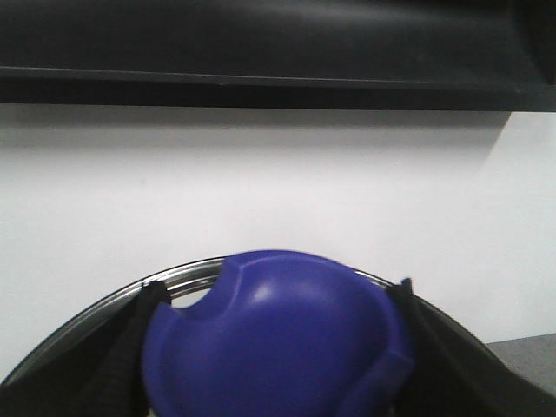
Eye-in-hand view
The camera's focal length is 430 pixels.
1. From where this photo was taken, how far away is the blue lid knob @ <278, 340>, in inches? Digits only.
4.1
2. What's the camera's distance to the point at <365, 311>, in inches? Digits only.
4.2
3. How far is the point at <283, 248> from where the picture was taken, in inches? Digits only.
16.6
